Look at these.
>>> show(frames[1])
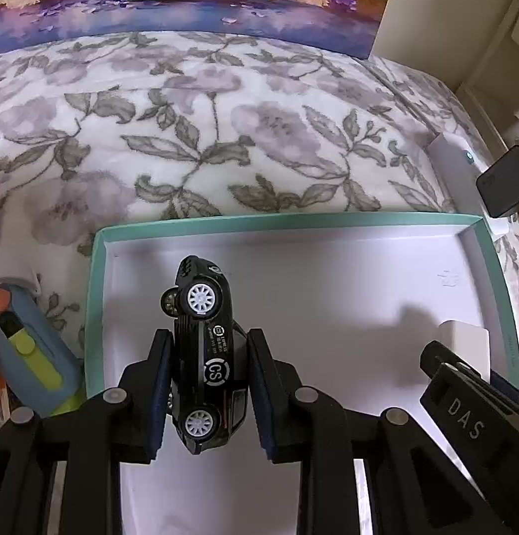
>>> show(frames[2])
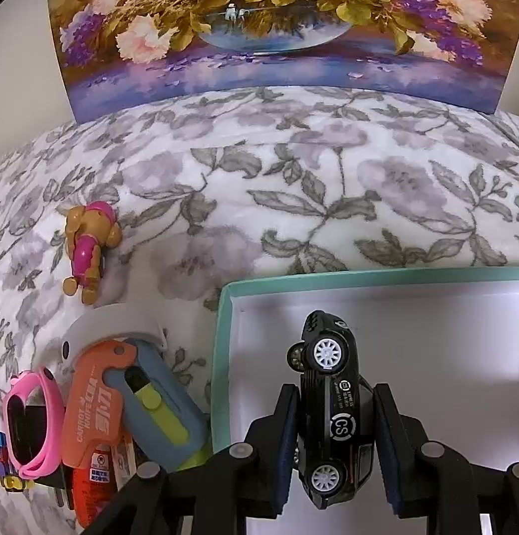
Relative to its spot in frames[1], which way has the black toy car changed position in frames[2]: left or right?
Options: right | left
right
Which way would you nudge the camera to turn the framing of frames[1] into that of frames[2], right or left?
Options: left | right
left
